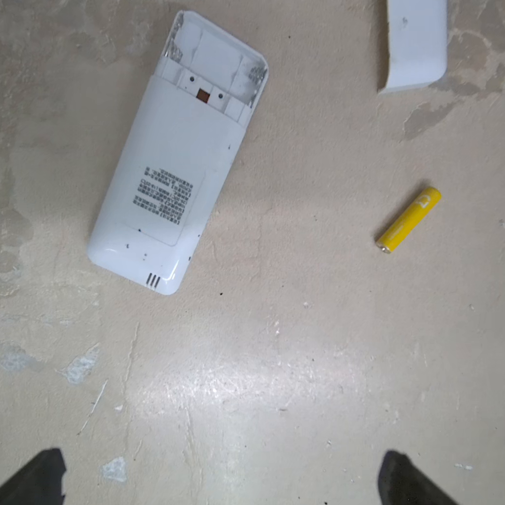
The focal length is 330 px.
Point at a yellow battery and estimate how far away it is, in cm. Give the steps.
Position in the image: (420, 205)
Endpoints: (381, 249), (436, 189)
Apparent size = √((436 - 381)² + (249 - 189)²) = 81 px
Actual size ≈ 4.5 cm
Depth = focal length · actual size / apparent size = 330 · 4.5 / 81 = 18.3 cm
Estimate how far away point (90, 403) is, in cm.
20.4
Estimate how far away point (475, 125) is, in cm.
19.6
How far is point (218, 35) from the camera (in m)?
0.164
